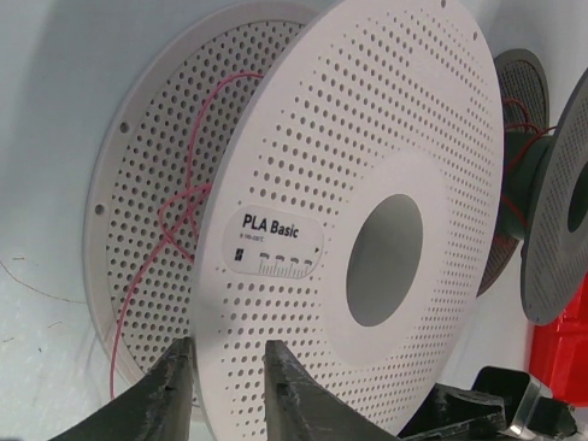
Compute the depth of the dark grey spool located at <564, 199> in camera coordinates.
[A] 2510 millimeters
[B] 1287 millimeters
[C] 338 millimeters
[D] 660 millimeters
[C] 338 millimeters
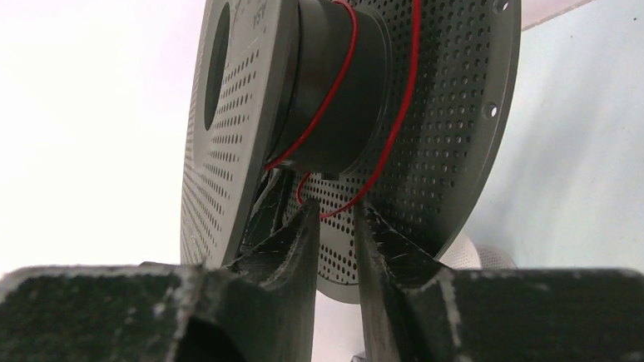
Compute the depth of the dark grey spool located at <448, 89> in camera coordinates.
[A] 276 millimeters
[B] 58 millimeters
[C] 127 millimeters
[D] 601 millimeters
[C] 127 millimeters
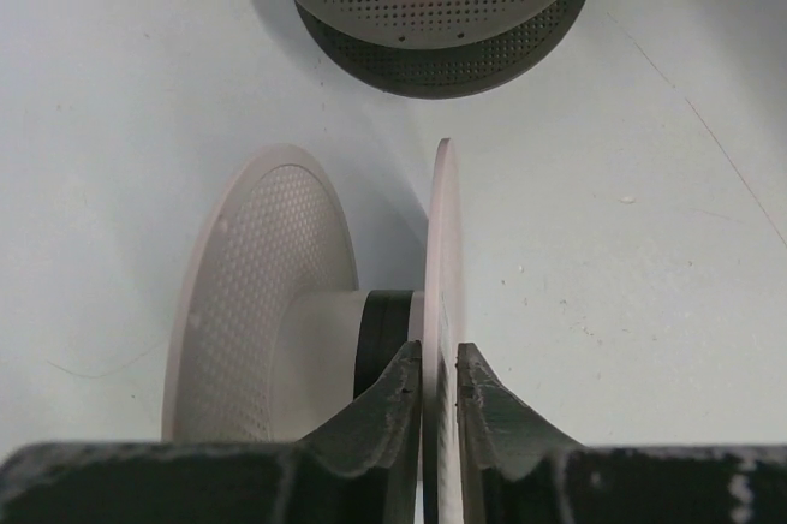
Compute the depth of the white perforated spool located at <257, 313> in camera coordinates.
[A] 177 millimeters
[B] 114 millimeters
[A] 177 millimeters
